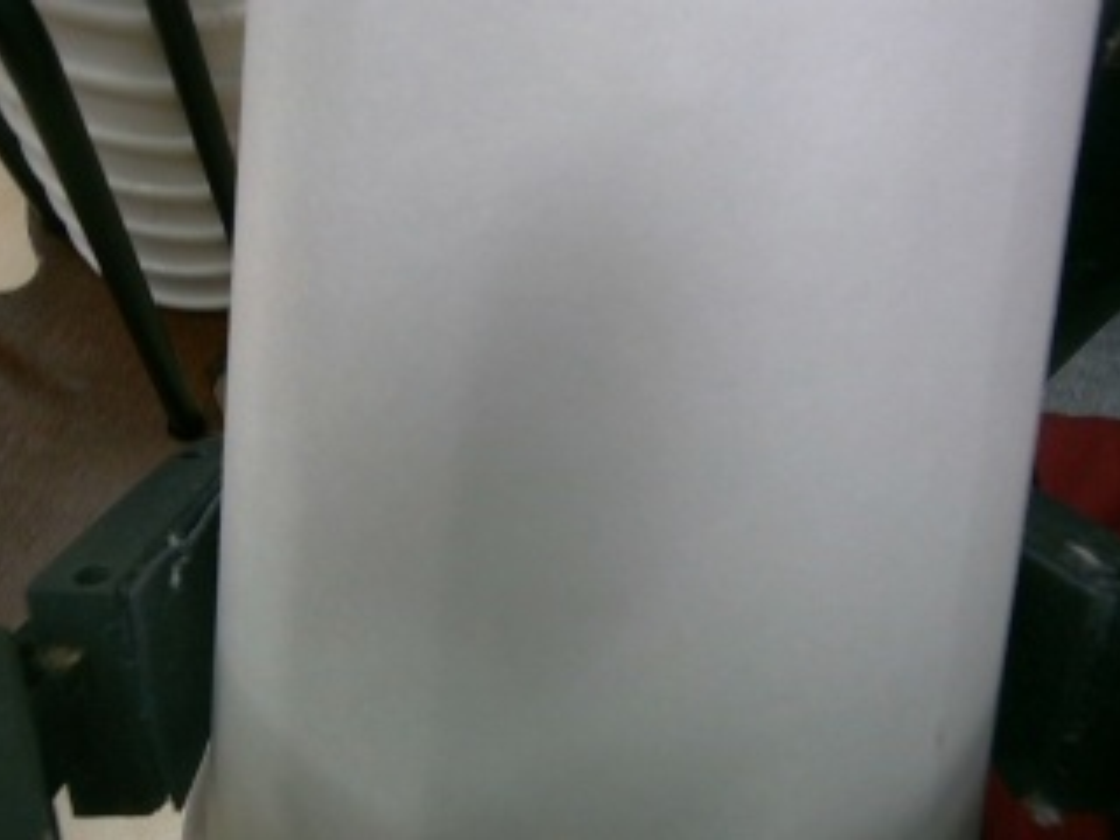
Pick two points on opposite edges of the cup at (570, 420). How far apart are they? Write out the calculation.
Real span ≈ 6.6 cm
Edge pixels: (225, 420), (1034, 420)
Span in the image = 1034 - 225 = 809 px
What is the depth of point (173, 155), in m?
0.154
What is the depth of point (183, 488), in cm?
8.1
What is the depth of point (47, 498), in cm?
17.1
